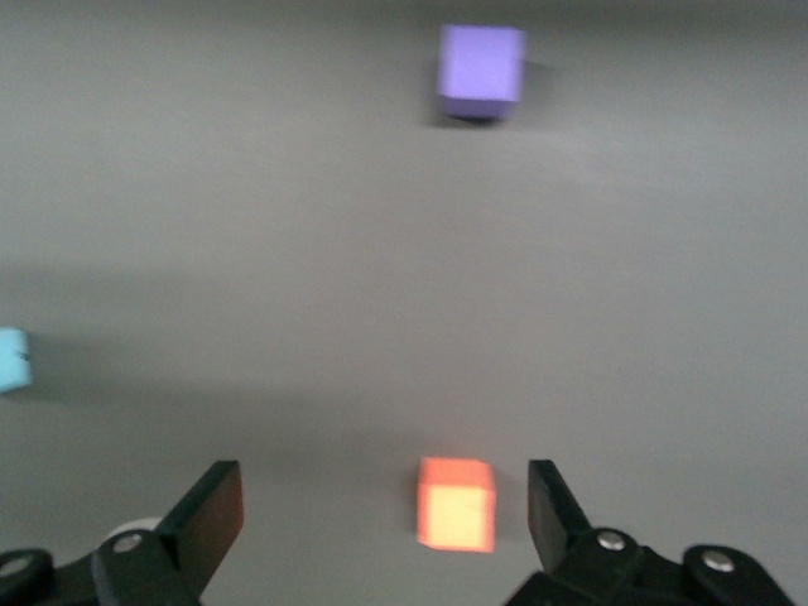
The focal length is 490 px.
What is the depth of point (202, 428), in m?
0.536
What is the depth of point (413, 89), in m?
0.482
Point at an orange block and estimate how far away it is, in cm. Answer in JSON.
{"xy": [455, 504], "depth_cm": 46.4}
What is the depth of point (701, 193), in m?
0.472
